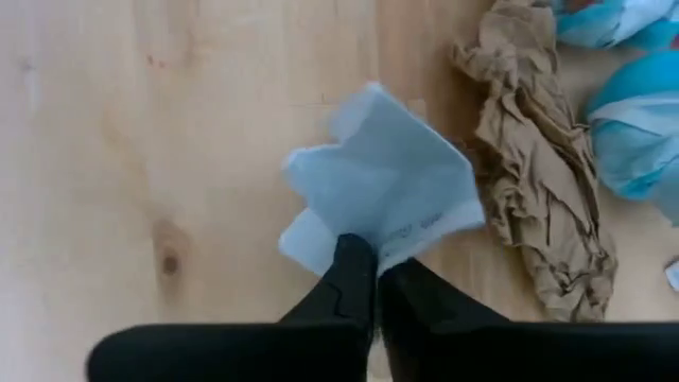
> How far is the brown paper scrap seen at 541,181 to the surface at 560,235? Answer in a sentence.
The actual distance between the brown paper scrap seen at 541,181 and the surface at 560,235 is close to 1.7 cm.
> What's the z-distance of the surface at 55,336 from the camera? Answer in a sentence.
In camera coordinates, the surface at 55,336 has a depth of 9.1 cm.
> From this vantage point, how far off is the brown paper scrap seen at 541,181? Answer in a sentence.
The brown paper scrap seen at 541,181 appears at a camera distance of 10.1 cm.
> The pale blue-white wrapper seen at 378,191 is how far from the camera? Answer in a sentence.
The photo places the pale blue-white wrapper seen at 378,191 at a depth of 9.6 cm.
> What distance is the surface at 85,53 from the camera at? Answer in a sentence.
The surface at 85,53 lies at roughly 9.0 cm from the camera.
